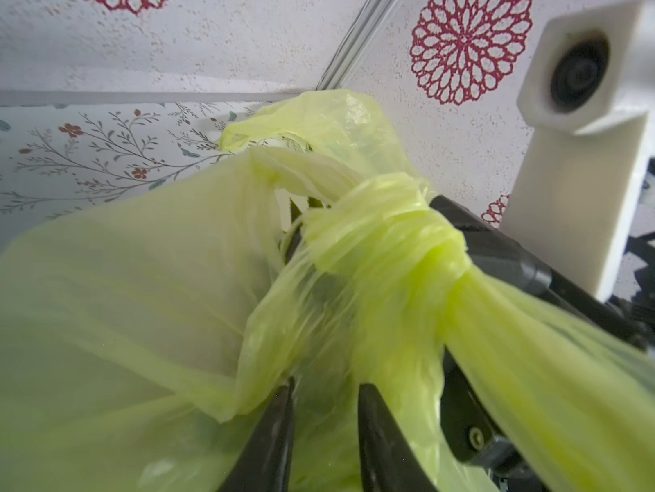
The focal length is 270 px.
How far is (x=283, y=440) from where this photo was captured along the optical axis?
0.07m

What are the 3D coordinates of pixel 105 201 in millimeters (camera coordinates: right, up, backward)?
(-230, 43, -288)

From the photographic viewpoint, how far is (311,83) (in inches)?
25.52

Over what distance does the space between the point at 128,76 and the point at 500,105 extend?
2.018 ft

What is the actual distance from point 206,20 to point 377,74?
14.89 inches

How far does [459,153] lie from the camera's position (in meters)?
0.59

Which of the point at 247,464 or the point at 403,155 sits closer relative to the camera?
the point at 247,464

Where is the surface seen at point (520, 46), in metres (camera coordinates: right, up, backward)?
(0.336, 0.325, -0.467)

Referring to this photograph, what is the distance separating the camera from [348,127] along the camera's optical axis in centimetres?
55.8

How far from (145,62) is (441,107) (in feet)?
1.73

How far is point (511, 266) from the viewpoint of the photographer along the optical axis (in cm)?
9.3

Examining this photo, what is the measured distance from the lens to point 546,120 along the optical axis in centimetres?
9.1

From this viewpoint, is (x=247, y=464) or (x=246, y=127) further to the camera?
(x=246, y=127)

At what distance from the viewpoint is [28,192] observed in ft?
0.84

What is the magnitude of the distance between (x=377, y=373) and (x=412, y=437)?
2.0 centimetres

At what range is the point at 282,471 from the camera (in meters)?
0.07

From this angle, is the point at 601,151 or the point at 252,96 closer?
the point at 601,151
